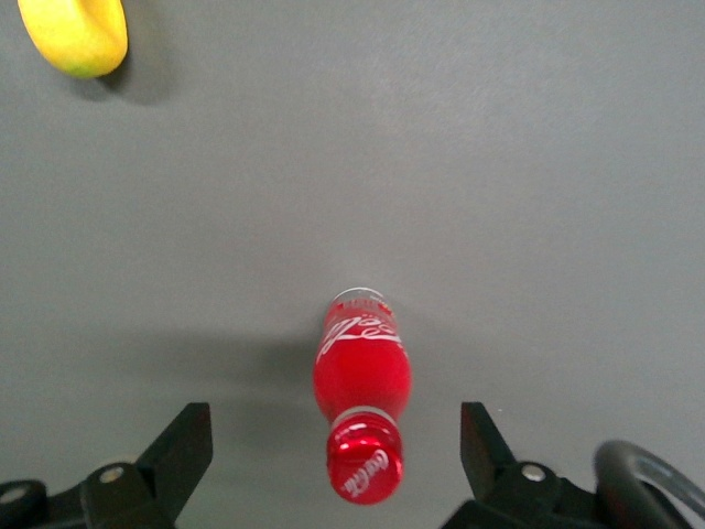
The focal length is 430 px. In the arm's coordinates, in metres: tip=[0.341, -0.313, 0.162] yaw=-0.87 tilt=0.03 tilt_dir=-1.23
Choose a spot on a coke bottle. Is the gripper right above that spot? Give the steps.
Coke bottle: pixel (360, 369)
Spot straight below the gripper: (334, 367)
Gap right in the image ≈ 0.013 m
Gap up in the image ≈ 0.000 m
Image right, in the arm's axes = (cos(yaw), sin(yaw)) = (cos(-0.87), sin(-0.87)) = (0.645, -0.764)
Image up, in the arm's axes = (-sin(yaw), cos(yaw)) = (0.764, 0.645)
Move = gap right * image right + gap up * image up = 0.013 * (0.645, -0.764) + 0.000 * (0.764, 0.645) = (0.008, -0.010) m
Target = tip + move = (0.341, -0.313) + (0.008, -0.010) = (0.349, -0.323) m
Length of the move = sqrt(0.008^2 + (-0.010)^2) = 0.013 m
Lined up (within 0.02 m)? 0.013 < 0.02, so yes
